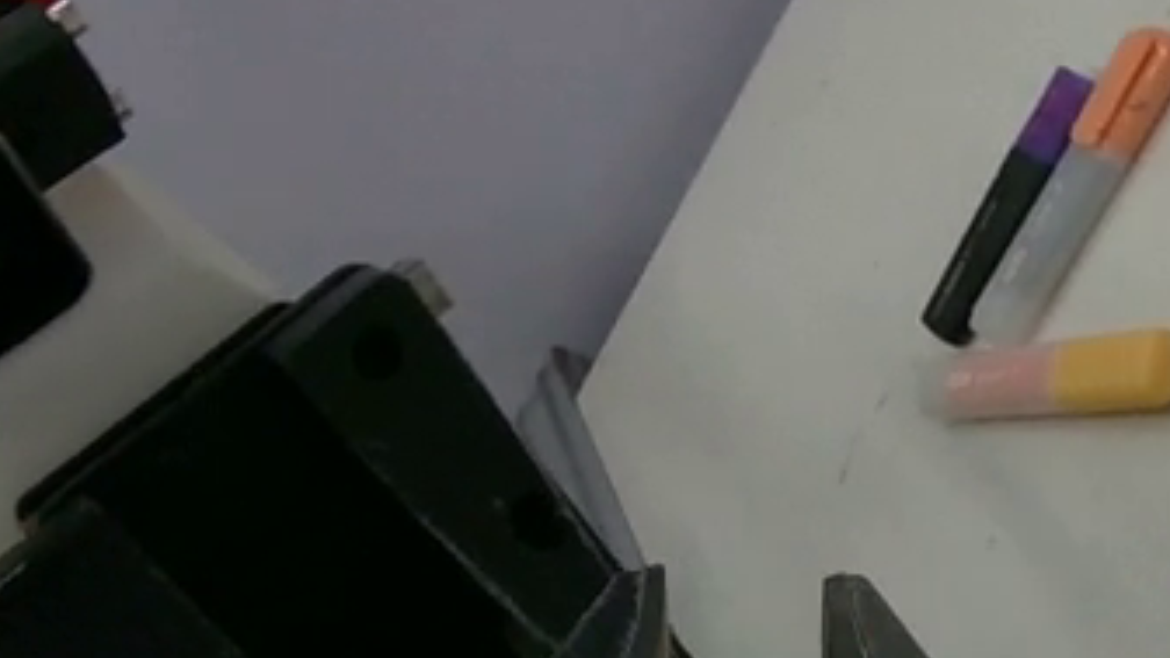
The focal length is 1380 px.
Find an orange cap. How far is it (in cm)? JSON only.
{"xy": [1164, 57], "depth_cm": 44.0}
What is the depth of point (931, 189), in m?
0.551
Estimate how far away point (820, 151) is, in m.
0.639
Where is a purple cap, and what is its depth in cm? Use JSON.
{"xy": [1063, 99], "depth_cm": 47.5}
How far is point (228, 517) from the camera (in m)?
0.193
